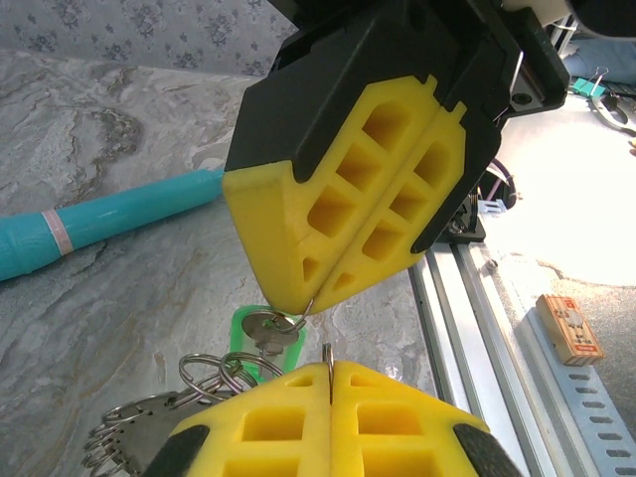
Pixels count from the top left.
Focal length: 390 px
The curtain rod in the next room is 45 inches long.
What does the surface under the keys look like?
It is a grey, marble-patterned surface with lighter veins.

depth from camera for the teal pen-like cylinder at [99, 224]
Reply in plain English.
The z-distance from the camera to the teal pen-like cylinder at [99, 224] is 31.6 centimetres.

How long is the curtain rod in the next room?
The curtain rod in the next room is 45 inches long.

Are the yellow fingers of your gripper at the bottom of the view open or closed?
Closed, or nearly so

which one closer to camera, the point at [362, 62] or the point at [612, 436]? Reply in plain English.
Of the point at [612, 436] and the point at [362, 62], the one nearer the lens is the point at [362, 62].

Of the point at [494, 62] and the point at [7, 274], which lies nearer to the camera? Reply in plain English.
Looking at the point at [494, 62] and the point at [7, 274], what sits nearer the lens is the point at [494, 62].

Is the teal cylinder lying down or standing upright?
Lying down

